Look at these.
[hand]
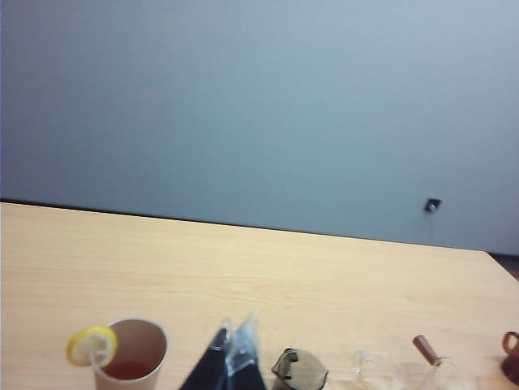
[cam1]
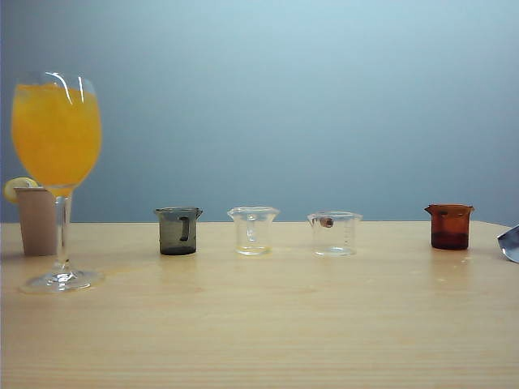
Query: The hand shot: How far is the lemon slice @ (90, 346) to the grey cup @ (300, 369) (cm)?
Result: 24.8
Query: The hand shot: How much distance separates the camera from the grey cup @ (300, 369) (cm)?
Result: 46.3
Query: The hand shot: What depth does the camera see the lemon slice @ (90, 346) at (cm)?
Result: 35.6
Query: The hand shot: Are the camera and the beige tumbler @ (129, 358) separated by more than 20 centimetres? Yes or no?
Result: yes
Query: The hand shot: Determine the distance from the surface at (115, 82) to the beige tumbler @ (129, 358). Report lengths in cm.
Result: 151.1
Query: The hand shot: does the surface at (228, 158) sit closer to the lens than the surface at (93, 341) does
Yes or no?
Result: no
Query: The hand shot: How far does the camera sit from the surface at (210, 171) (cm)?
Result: 190.2
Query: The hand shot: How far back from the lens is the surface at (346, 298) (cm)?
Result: 66.0
